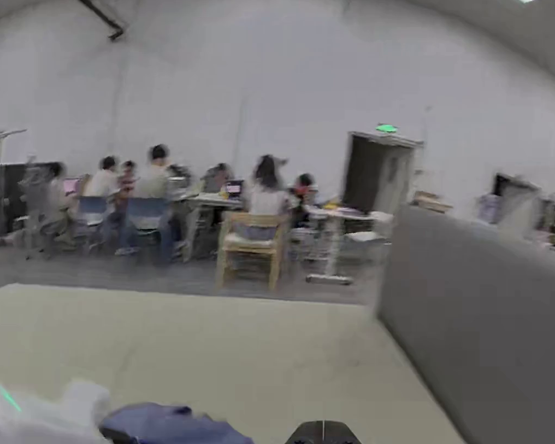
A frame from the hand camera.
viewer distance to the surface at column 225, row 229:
3031 mm
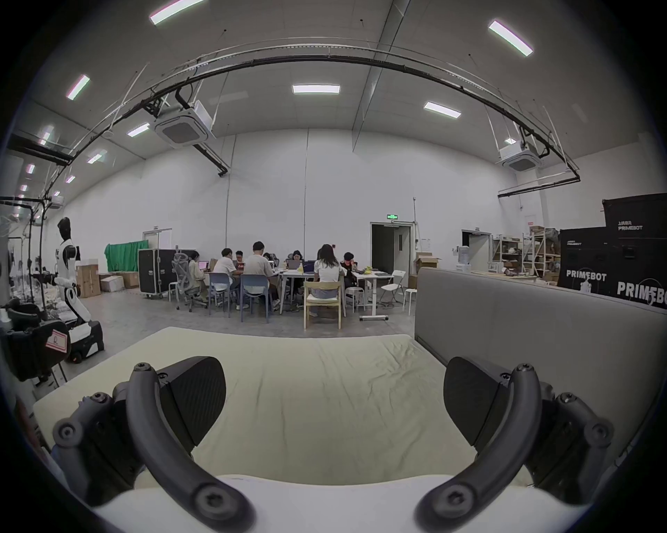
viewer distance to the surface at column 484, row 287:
649 mm
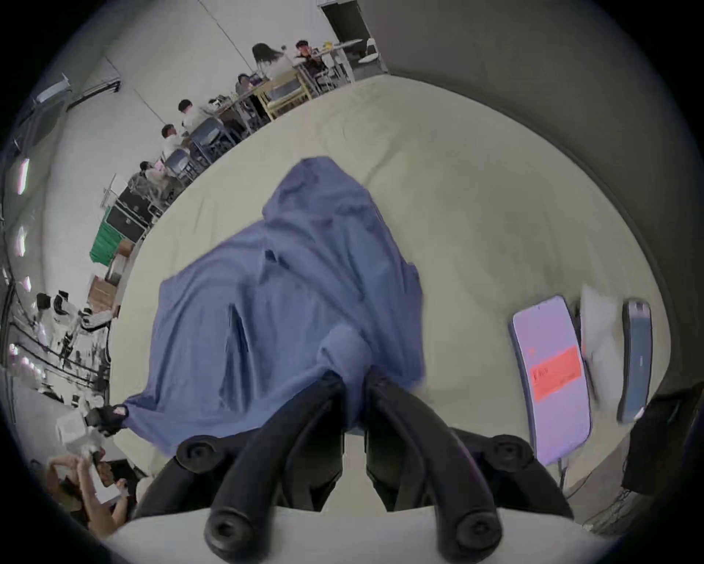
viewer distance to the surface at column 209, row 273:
357 mm
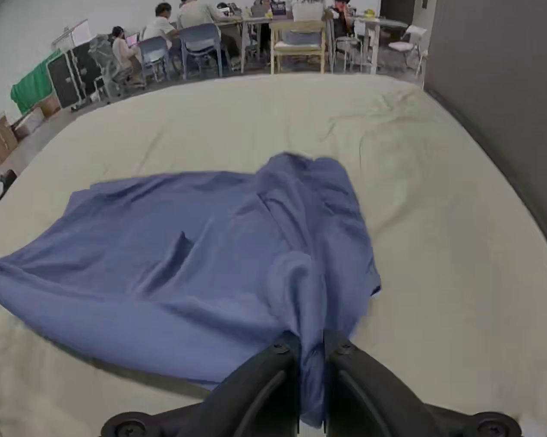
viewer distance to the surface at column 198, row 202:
405 mm
